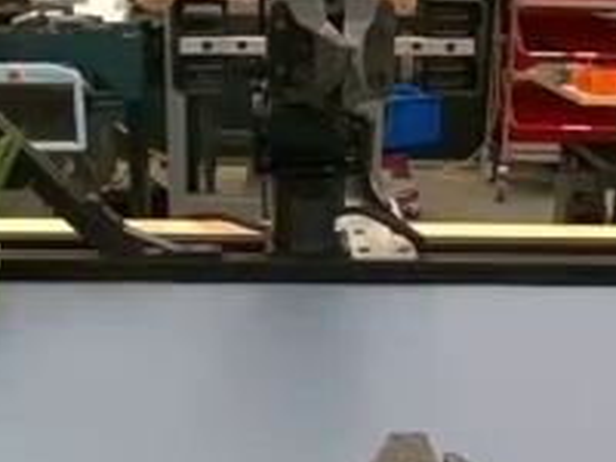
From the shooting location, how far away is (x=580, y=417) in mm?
539

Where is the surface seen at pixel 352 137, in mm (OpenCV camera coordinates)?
(33, -67, 739)

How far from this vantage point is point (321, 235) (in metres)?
0.765

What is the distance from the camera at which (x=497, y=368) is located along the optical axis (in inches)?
23.79

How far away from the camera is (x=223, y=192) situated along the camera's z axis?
313.7 cm

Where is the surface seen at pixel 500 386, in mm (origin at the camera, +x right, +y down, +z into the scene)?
(113, 91, 579)

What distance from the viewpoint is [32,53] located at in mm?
2813

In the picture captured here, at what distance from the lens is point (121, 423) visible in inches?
20.73

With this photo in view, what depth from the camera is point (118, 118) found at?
292.2 cm

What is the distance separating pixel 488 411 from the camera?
0.546 m

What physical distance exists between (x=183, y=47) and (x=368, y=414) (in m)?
0.248

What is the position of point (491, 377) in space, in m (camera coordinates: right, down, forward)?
(0.110, 0.088, 0.594)

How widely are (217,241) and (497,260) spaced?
227 mm

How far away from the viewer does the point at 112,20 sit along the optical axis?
2883 millimetres
